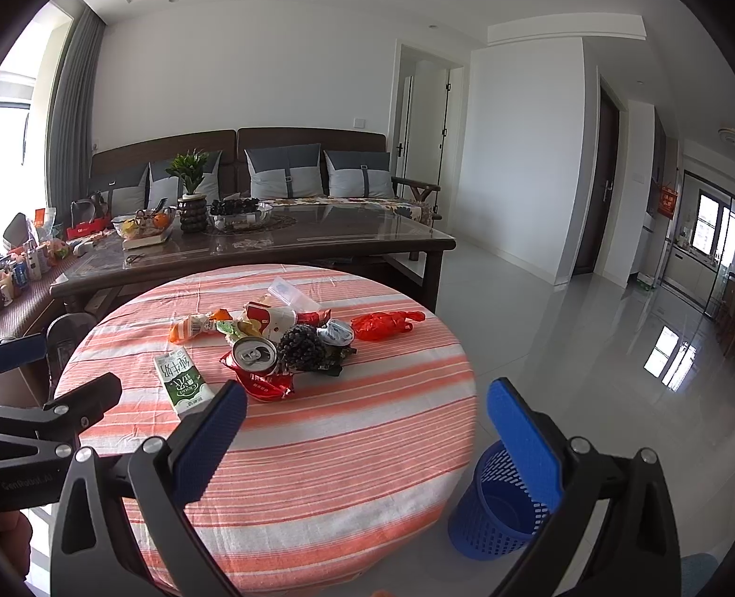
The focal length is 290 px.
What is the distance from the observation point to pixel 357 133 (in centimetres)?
225.0

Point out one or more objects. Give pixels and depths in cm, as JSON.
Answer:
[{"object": "round worktop", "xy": [318, 464], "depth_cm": 24.6}, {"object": "red wrapper", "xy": [265, 386], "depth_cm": 31.3}, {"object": "orange snack packet", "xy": [192, 329], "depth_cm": 38.1}]

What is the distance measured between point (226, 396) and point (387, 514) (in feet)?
0.657

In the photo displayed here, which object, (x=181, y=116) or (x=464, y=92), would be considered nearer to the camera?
(x=181, y=116)

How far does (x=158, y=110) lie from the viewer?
148.5 centimetres

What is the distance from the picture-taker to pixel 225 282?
0.598m

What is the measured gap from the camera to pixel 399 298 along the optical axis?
0.595 meters

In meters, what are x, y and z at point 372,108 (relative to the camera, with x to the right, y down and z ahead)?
(0.051, -1.737, 2.250)

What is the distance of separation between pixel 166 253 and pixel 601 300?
2.998 meters

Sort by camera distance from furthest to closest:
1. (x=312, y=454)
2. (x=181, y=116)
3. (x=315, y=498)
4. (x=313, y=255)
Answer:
(x=181, y=116), (x=313, y=255), (x=312, y=454), (x=315, y=498)

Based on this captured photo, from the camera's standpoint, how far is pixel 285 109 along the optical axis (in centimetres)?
195.6

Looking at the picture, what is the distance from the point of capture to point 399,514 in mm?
202

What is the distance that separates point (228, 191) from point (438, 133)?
2434 mm

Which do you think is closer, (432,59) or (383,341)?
(383,341)

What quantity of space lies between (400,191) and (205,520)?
2716 millimetres

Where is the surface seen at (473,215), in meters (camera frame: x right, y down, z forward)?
(1.139, -0.888, 2.877)

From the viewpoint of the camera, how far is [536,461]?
6.8 centimetres

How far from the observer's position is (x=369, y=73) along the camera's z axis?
81.22 inches
